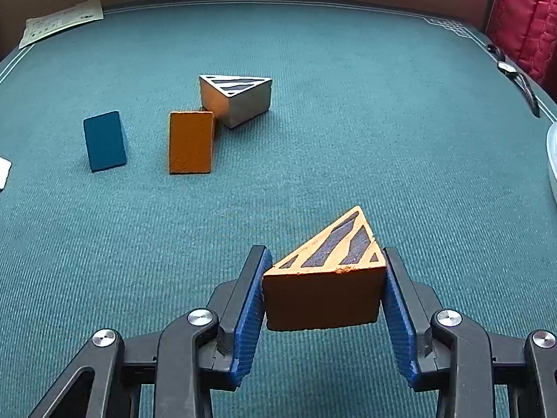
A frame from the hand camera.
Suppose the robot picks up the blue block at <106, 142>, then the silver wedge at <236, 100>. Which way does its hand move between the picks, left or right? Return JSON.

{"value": "right"}

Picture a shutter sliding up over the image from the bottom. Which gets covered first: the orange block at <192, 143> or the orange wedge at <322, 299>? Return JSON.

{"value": "the orange wedge"}

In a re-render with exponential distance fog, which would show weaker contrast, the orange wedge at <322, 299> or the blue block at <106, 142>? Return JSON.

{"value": "the blue block"}

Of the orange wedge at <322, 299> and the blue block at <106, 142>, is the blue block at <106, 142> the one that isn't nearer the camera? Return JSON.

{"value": "yes"}

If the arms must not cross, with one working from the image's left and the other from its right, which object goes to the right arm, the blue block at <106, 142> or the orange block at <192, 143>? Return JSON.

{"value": "the orange block"}

